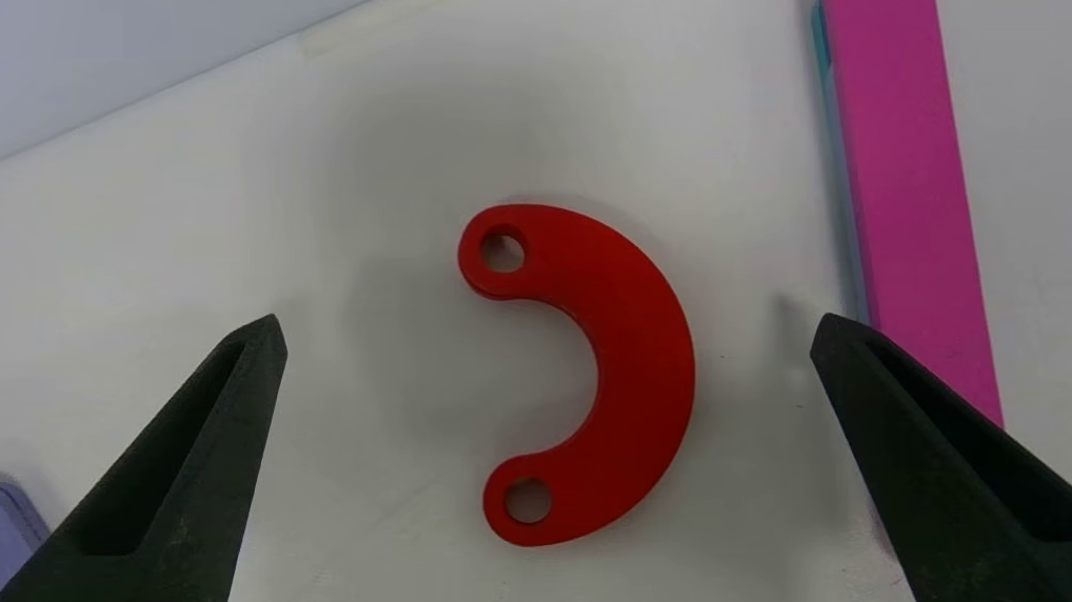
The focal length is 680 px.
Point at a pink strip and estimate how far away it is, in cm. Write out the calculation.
Pixel: (900, 138)
Opposite edges: (855, 218), (966, 200)
Apparent size = sqrt((966 - 855)^2 + (218 - 200)^2) = 112 px
Real size: about 2.0 cm
Depth = focal length * real size / apparent size = 680 * 2.0 / 112 = 12.1 cm
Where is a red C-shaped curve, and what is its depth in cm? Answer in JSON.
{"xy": [587, 273], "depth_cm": 13.5}
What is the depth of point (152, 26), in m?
0.142
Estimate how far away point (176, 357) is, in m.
0.147
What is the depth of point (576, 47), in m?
0.148
